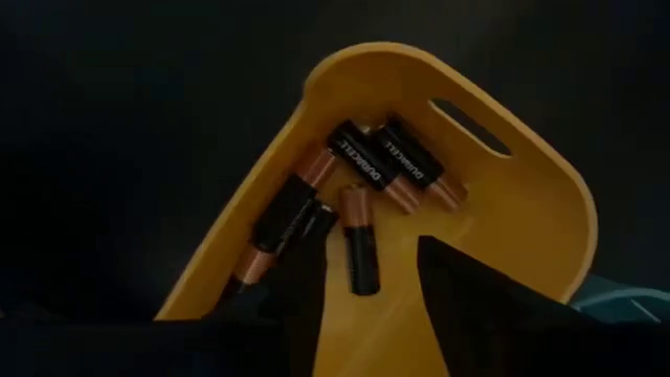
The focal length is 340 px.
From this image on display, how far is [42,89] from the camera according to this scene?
0.479 feet

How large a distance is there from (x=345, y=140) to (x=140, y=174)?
9.6 cm

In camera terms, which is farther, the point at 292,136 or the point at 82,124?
the point at 82,124

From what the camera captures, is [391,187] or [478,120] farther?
[391,187]

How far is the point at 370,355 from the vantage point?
16.3 cm

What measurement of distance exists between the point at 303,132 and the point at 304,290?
2.71 inches

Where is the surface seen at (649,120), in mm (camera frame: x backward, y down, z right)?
(-177, -37, 165)

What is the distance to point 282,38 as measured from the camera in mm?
153

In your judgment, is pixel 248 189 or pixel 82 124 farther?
pixel 82 124

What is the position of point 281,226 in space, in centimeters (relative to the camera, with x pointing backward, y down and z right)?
(-14.5, 1.5, -2.4)

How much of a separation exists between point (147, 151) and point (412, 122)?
0.393 ft

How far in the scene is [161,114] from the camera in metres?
0.152

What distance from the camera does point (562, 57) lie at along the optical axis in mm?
167

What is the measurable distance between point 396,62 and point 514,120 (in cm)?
4.2

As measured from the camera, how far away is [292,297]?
0.215 ft

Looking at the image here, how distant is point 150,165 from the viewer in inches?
6.12

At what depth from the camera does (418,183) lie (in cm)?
14.6
